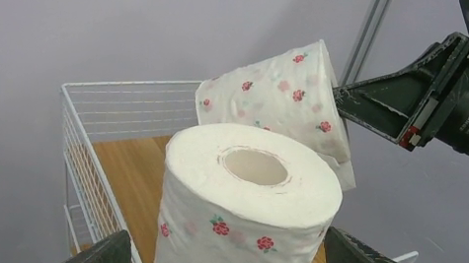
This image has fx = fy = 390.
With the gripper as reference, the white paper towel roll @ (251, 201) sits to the right.
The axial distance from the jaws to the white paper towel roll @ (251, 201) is 2 inches.
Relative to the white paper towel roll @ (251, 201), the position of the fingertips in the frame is lower.
